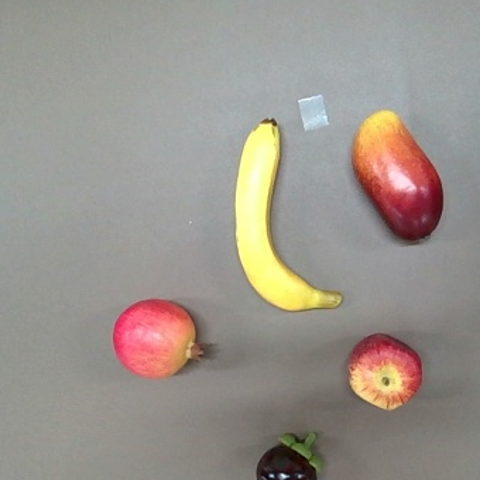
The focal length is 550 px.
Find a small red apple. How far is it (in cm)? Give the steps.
Position in the image: (384, 367)
Edges: (350, 354), (419, 388)
Span in the image = √((419 - 350)² + (388 - 354)²) = 77 px
Actual span ≈ 7.1 cm
Distance from the camera = focal length × actual span / span in the image = 550 × 7.1 / 77 = 50.7 cm
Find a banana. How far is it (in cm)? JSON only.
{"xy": [281, 287], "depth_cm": 53.2}
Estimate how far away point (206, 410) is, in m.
0.588
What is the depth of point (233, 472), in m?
0.599
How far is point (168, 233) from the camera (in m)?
0.557
